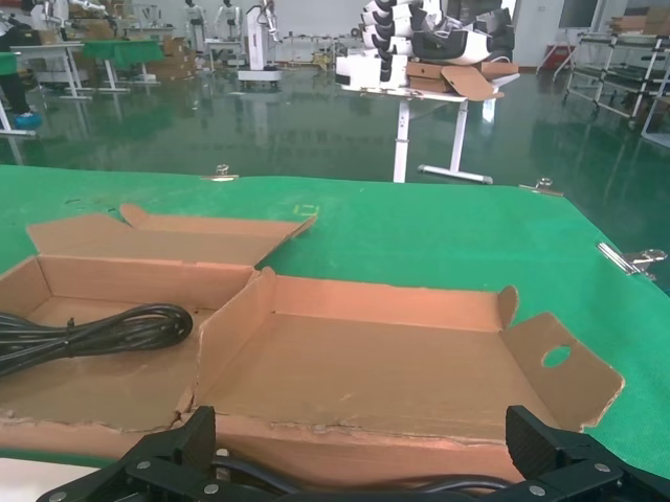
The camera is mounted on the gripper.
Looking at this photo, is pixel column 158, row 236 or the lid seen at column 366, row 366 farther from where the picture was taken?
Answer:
Pixel column 158, row 236
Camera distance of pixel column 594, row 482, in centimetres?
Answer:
9.1 cm
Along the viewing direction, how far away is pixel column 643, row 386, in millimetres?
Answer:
345 mm
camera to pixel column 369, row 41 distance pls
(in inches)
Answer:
71.7 in
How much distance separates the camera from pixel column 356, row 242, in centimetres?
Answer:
57.5 cm
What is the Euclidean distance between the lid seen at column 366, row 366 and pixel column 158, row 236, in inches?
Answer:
13.7 in
